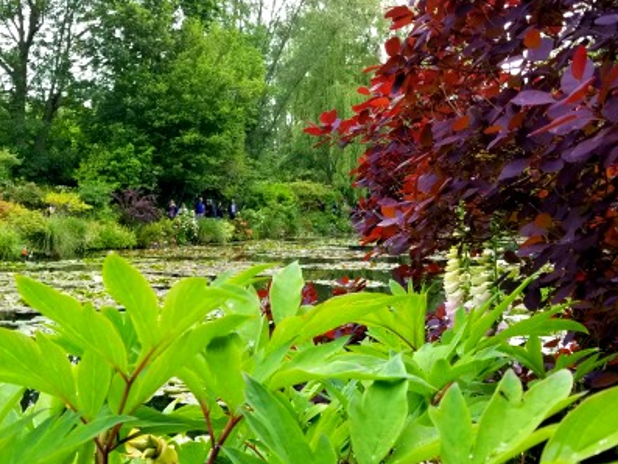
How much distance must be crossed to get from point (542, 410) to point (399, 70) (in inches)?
45.2

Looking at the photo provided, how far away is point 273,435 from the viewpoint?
20.3 inches

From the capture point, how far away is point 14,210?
1557cm

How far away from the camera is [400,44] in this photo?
5.06 feet

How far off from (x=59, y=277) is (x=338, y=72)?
14.3 m

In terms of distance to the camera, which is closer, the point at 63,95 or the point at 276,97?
the point at 63,95

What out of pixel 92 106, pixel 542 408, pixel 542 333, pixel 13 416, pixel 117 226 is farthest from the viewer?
pixel 92 106

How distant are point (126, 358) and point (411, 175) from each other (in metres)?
1.25

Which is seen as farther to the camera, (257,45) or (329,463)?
(257,45)

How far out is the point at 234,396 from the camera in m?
0.59

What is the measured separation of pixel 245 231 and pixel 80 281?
12.1 metres

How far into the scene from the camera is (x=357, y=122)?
1.98 metres

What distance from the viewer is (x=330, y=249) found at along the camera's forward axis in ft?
54.1

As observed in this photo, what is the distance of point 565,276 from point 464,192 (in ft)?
0.76

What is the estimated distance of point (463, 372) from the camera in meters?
0.85

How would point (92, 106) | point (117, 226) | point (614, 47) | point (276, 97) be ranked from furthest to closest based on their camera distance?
1. point (276, 97)
2. point (92, 106)
3. point (117, 226)
4. point (614, 47)

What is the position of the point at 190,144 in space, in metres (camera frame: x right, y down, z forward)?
(-3.44, -2.56, 20.69)

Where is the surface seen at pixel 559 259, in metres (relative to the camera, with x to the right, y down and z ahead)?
(0.38, 0.04, 1.18)

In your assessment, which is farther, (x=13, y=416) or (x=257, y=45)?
(x=257, y=45)

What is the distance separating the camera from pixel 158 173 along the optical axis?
2060cm

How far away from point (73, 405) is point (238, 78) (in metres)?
22.4

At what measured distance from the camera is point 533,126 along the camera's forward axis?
47.5 inches

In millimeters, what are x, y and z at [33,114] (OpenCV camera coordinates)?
(-8592, -3695, 21605)
